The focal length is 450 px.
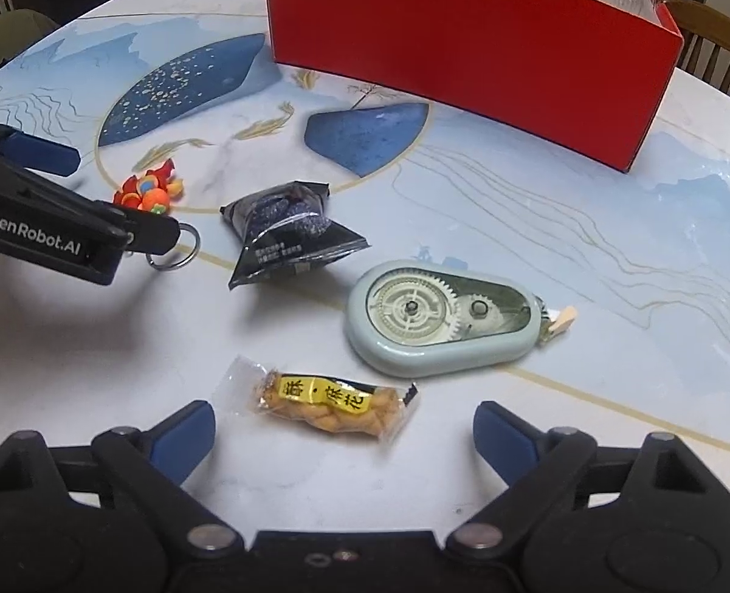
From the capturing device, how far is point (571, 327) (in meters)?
0.195

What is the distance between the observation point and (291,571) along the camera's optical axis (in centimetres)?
5.0

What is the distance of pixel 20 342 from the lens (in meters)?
0.179

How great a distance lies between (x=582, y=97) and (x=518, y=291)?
147 mm

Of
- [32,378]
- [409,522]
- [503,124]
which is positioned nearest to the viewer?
[409,522]

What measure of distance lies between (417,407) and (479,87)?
0.212 metres

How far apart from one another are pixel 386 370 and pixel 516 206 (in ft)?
0.414

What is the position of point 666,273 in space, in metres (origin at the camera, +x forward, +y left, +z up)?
(0.216, -0.172, 0.014)

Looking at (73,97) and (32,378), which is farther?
(73,97)

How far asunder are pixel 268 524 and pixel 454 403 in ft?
0.279

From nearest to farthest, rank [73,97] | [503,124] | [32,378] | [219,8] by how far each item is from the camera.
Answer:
1. [32,378]
2. [503,124]
3. [73,97]
4. [219,8]

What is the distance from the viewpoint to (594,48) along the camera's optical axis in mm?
207

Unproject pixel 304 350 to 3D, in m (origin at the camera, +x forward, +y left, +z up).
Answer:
(0.185, 0.025, -0.022)

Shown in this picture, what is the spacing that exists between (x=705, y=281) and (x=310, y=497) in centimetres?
24.6

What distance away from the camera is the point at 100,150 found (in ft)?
0.870

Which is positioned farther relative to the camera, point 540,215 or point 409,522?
point 540,215

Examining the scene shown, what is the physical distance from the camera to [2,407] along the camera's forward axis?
0.159 meters

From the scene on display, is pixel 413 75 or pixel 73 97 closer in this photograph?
pixel 413 75

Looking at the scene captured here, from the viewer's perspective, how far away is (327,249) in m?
0.174

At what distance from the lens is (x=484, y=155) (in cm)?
26.3

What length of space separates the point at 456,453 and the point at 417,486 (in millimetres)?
20

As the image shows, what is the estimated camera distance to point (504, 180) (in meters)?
0.250

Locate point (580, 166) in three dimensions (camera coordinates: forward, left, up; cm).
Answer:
(26.3, -14.0, 8.4)
